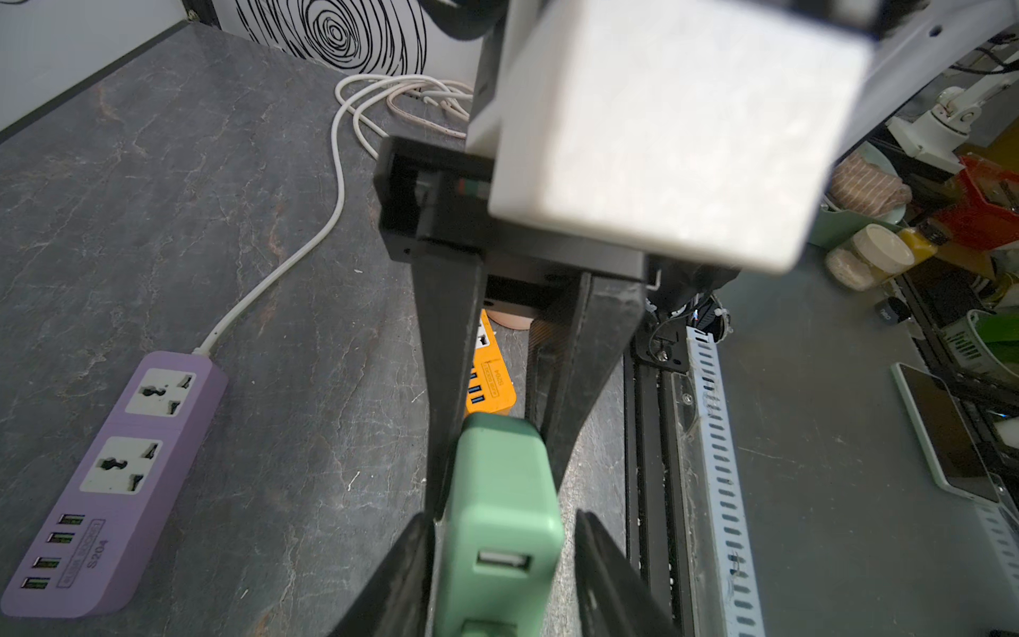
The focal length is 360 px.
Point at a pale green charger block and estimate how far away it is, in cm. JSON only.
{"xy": [504, 523], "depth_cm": 7.5}
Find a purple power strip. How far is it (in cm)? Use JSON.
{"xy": [86, 558], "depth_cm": 21.8}
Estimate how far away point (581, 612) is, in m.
0.09
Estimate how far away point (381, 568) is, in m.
0.07
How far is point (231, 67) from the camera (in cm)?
51.0
